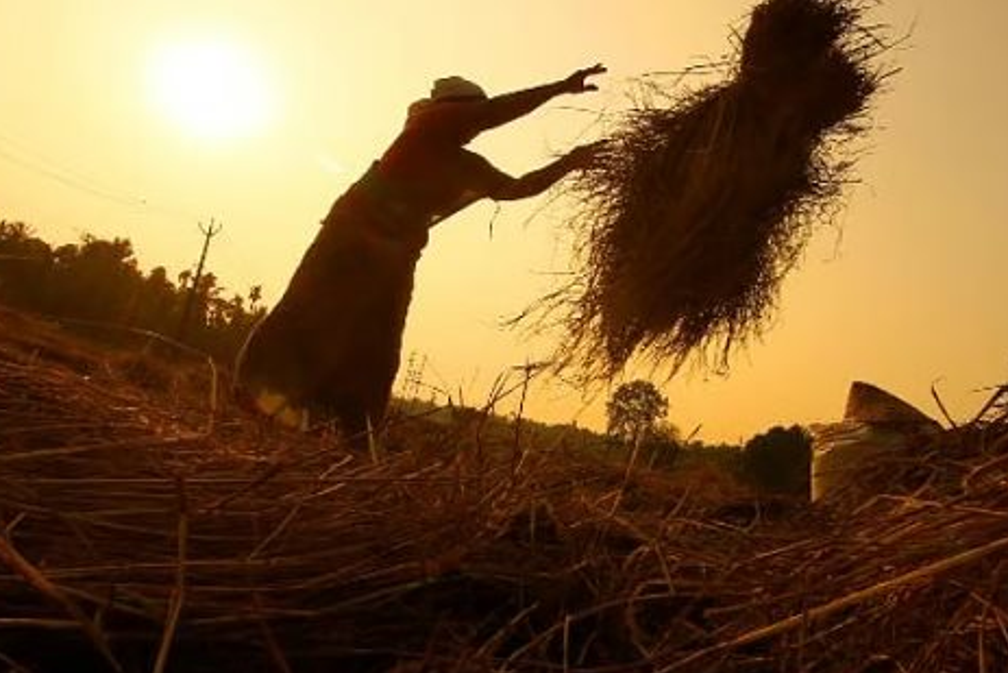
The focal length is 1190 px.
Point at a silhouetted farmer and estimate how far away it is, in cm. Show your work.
Position in the image: (382, 258)
Edge pixels: (268, 410), (595, 66)
Apparent size = sqrt((595 - 268)^2 + (410 - 66)^2) = 475 px
Real size ≈ 187.0 cm
Depth = focal length * real size / apparent size = 1190 * 187.0 / 475 = 468.5 cm
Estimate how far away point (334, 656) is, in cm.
189.0
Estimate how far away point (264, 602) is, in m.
1.880
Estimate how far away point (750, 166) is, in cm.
400.3
